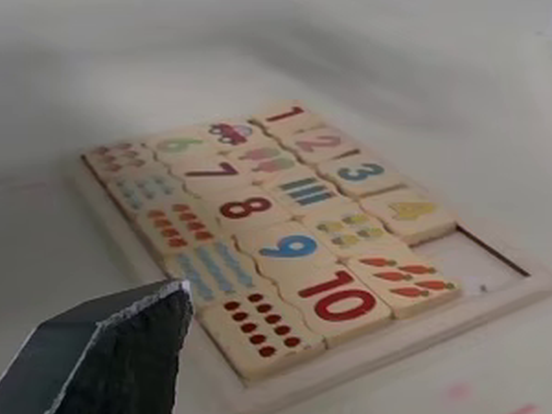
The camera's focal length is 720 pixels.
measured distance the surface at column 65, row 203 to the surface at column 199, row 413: 149 mm
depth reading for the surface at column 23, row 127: 400 mm
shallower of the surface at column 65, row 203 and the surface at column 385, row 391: the surface at column 385, row 391
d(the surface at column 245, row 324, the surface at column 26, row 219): 127 mm
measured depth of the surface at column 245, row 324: 234 mm
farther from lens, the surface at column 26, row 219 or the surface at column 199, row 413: the surface at column 26, row 219
